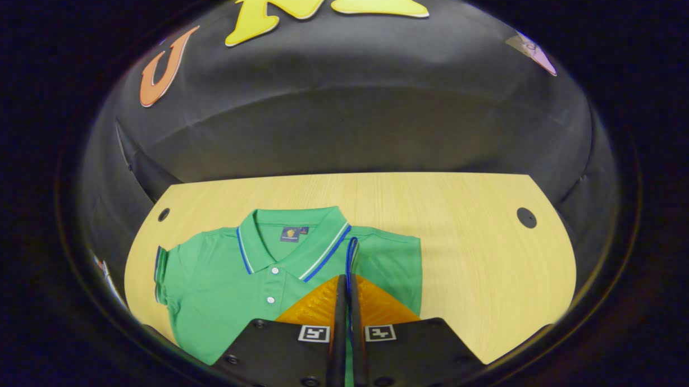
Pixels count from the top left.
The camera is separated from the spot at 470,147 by 28 centimeters.
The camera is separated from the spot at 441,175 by 33 centimeters.
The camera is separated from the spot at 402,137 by 29 centimeters.
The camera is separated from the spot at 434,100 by 23 centimeters.
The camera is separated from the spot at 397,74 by 20 centimeters.
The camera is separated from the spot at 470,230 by 22 centimeters.
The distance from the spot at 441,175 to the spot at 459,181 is 4 centimeters.
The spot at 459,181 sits 31 centimeters from the camera.
